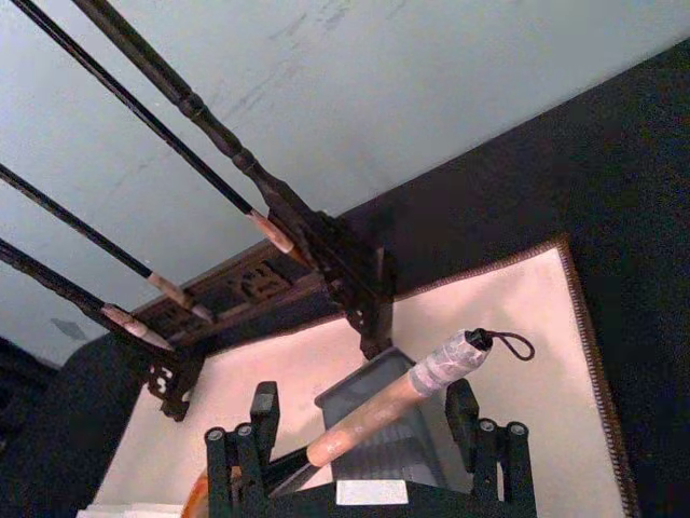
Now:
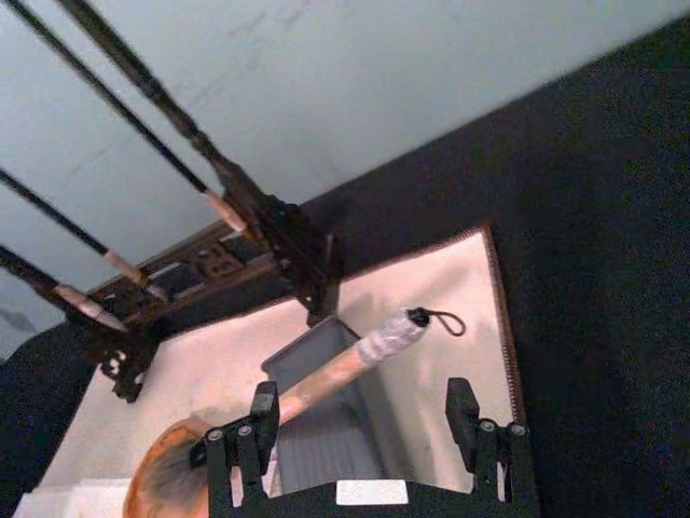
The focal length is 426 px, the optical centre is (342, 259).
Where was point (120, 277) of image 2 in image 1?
[164, 298]
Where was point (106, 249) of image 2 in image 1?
[149, 271]
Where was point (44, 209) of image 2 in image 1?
[86, 233]
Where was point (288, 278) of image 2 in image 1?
[340, 302]
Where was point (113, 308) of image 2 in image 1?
[158, 327]
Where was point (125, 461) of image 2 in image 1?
[176, 483]
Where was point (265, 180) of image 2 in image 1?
[309, 187]
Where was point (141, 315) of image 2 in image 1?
[186, 335]
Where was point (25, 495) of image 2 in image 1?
[80, 512]
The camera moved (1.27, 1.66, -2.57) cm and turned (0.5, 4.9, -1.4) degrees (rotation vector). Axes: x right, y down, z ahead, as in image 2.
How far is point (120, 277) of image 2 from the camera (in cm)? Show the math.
Match in image 1: (164, 298)
Lens distortion: small
Without the rotation = (164, 298) rotated by (-0.5, -4.9, 1.4) degrees = (118, 298)
Disparity in y = 298 - 277 = 21 px
Pixels from centre = 298 - 259 = 39 px
Depth = (focal length * move down - pixels from centre * move ahead) / disparity = (426 * 1.66 - 39 * (-2.57)) / 21 = (707.16 - (-100.23)) / 21 = 807.39 / 21 = 38.4 cm
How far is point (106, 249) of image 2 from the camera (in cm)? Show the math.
Match in image 1: (149, 271)
Lens distortion: small
Without the rotation = (149, 271) rotated by (-0.5, -4.9, 1.4) degrees = (103, 270)
Disparity in y = 270 - 249 = 21 px
Pixels from centre = 270 - 259 = 11 px
Depth = (focal length * move down - pixels from centre * move ahead) / disparity = (426 * 1.66 - 11 * (-2.57)) / 21 = (707.16 - (-28.27)) / 21 = 735.43 / 21 = 35.0 cm
